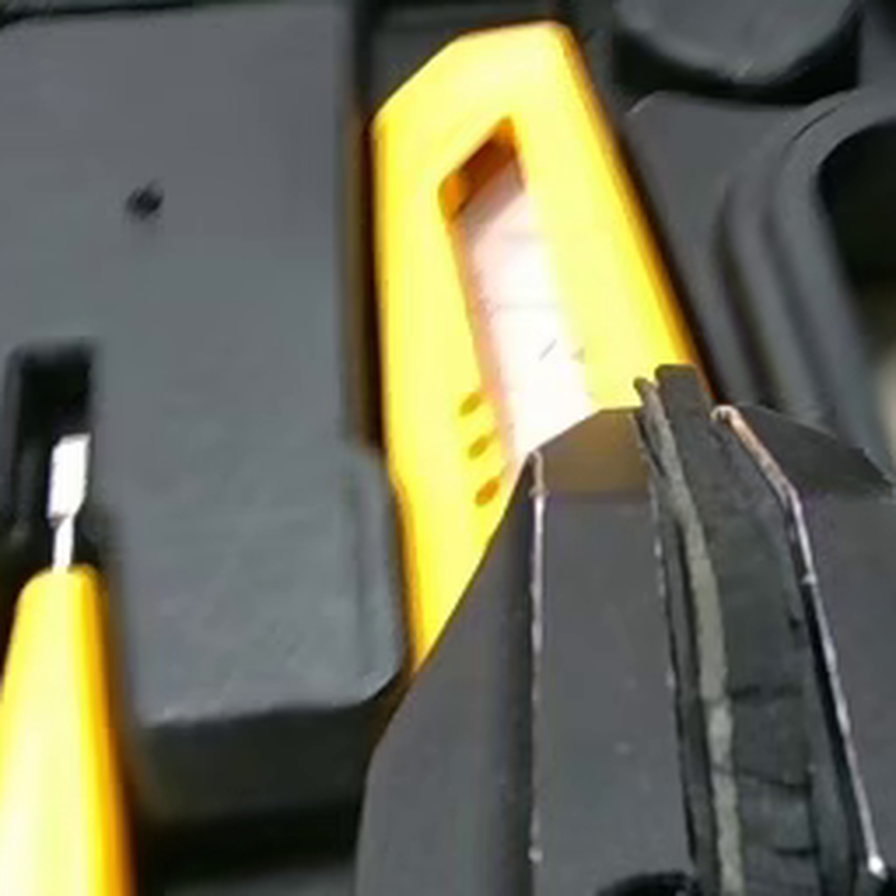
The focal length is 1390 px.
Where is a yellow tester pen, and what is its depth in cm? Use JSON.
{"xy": [530, 309], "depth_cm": 12.8}
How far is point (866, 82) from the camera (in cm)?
16.5
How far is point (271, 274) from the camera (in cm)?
13.3
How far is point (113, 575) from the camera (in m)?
0.113
